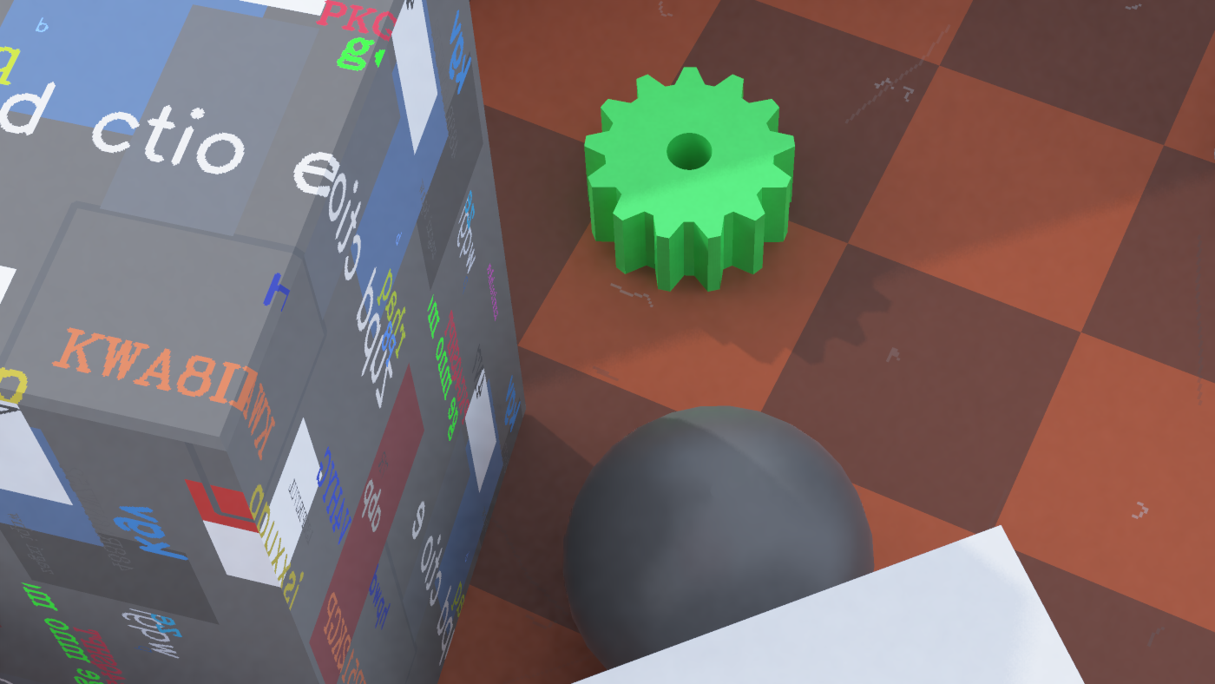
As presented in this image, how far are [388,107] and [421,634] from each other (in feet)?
0.287

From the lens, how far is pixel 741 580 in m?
0.260

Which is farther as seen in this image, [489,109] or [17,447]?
[489,109]

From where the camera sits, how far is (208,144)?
0.203m

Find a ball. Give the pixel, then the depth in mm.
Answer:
(706,530), 261 mm

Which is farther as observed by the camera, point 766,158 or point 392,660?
point 766,158

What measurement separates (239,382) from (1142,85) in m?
0.195

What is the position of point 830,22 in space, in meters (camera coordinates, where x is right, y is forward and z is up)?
(0.036, 0.349, 0.051)

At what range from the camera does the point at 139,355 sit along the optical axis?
191 millimetres

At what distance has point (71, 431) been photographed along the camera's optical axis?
192 millimetres

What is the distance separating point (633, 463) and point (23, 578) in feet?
0.252

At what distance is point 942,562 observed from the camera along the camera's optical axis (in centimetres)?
23.7

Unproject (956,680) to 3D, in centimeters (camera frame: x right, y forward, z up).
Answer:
(3.7, 23.0, -3.6)

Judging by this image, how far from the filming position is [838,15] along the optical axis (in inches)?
13.76

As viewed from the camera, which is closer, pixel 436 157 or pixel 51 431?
pixel 51 431

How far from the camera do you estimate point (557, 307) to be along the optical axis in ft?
1.061

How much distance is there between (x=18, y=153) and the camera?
0.203 metres

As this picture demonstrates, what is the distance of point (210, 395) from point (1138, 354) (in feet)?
0.554
